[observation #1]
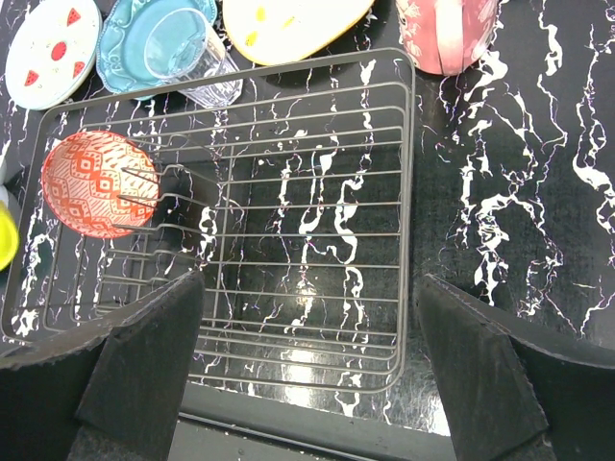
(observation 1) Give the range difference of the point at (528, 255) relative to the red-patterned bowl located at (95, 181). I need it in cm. -7.1
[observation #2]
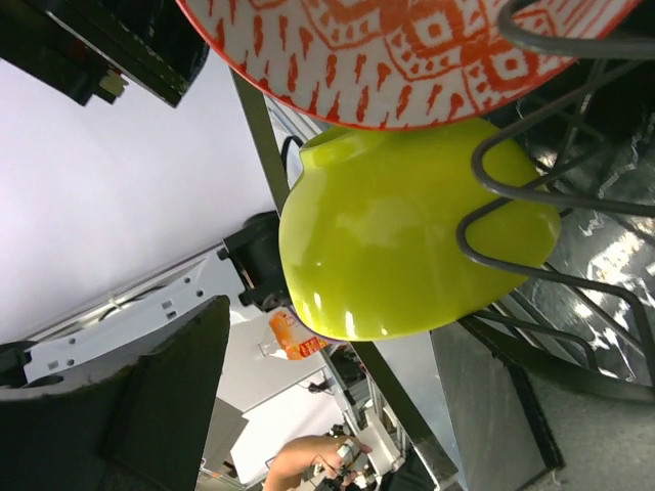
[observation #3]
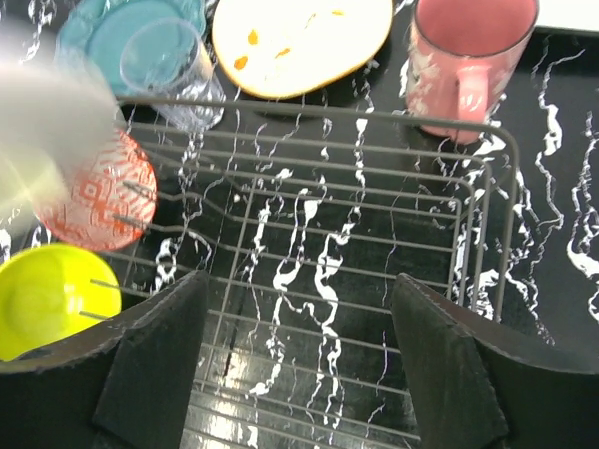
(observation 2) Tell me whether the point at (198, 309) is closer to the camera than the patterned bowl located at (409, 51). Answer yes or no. no
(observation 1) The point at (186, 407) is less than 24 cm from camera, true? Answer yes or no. no
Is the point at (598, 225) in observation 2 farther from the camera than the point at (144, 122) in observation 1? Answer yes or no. no
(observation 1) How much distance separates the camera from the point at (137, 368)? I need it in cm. 9.5
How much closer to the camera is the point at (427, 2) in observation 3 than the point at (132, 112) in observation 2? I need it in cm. 23.0
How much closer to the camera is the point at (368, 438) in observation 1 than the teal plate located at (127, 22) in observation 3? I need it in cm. 16.4
